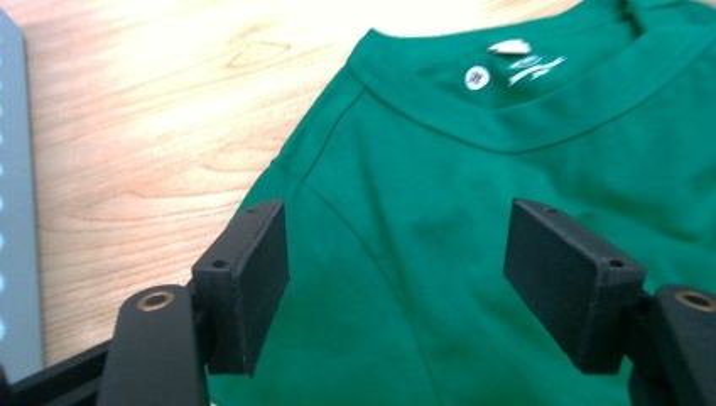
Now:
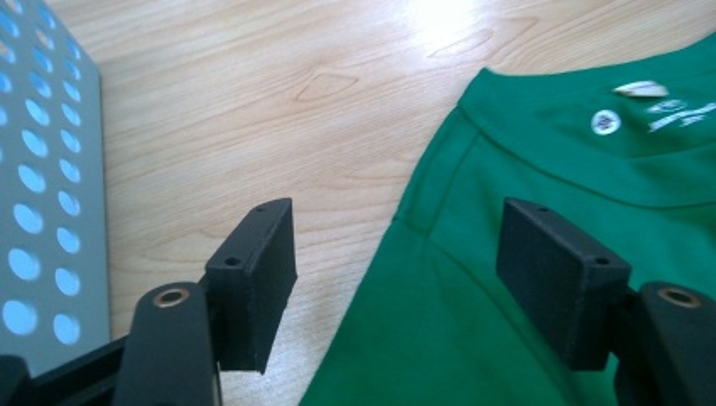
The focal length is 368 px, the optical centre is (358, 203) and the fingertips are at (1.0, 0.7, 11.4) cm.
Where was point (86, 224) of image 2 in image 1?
[13, 186]
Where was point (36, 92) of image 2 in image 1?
out of view
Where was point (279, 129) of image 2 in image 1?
[211, 94]
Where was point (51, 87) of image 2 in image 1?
out of view
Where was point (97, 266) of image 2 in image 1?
[25, 227]
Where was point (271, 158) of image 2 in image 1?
[202, 121]
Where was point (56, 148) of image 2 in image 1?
out of view
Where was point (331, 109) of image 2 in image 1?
[263, 74]
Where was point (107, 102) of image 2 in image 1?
[33, 66]
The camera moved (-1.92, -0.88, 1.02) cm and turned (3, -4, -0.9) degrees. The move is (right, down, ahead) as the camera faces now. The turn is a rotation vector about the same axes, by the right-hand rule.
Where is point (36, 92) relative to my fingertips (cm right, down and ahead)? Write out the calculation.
Match in image 1: out of view, so can't triangulate
Depth ~ 12.9 cm
Right of the camera = (x - centre x) * depth / focal length = (36 - 358) * 12.9 / 368 = -11.3 cm
Down from the camera = (y - centre y) * depth / focal length = (92 - 203) * 12.9 / 368 = -3.9 cm
Offset = (right, down, depth) - fingertips = (-11.3, -3.9, 12.9) - (1.0, 0.7, 11.4) = (-12.3, -4.6, 1.5) cm
Is that point where the fingertips would close? no
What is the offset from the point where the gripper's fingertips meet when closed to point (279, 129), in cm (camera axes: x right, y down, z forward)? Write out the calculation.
Match in image 1: (211, 94)
Lens distortion: small
With the camera's turn undone = (211, 94) rotated by (-3, 4, 0.9) degrees = (243, 115)
Disparity in x = 243 - 279 = -36 px
Pixels from centre = 243 - 358 = -115 px
Depth = (focal length * move right - pixels from centre * move ahead) / disparity = (368 * (-1.92) - (-115) * 1.02) / (-36) = (-706.56 - (-117.3)) / (-36) = -589.26 / (-36) = 16.4 cm
Right of the camera = (x - centre x) * depth / focal length = (279 - 358) * 16.4 / 368 = -3.5 cm
Down from the camera = (y - centre y) * depth / focal length = (129 - 203) * 16.4 / 368 = -3.3 cm
Offset = (right, down, depth) - fingertips = (-3.5, -3.3, 16.4) - (1.0, 0.7, 11.4) = (-4.5, -4.0, 5.0) cm
Is that point where the fingertips would close? no
